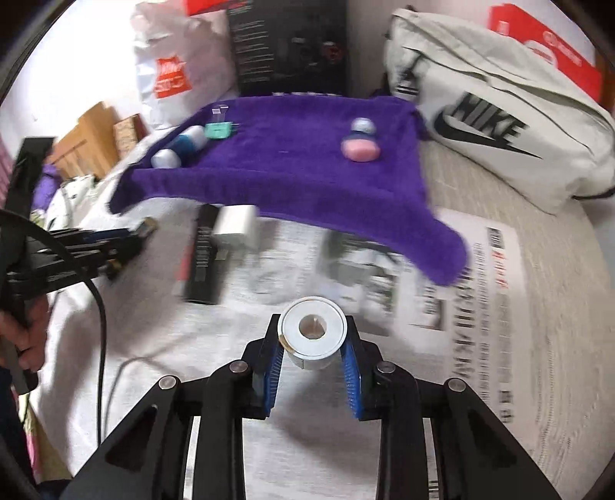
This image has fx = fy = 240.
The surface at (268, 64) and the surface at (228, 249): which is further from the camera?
surface at (268, 64)

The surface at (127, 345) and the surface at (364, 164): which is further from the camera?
surface at (364, 164)

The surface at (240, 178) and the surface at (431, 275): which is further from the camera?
surface at (240, 178)

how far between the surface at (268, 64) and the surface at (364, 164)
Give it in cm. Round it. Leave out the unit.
29

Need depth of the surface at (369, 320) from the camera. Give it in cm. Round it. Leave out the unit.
14

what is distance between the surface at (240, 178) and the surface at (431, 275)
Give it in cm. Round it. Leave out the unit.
16

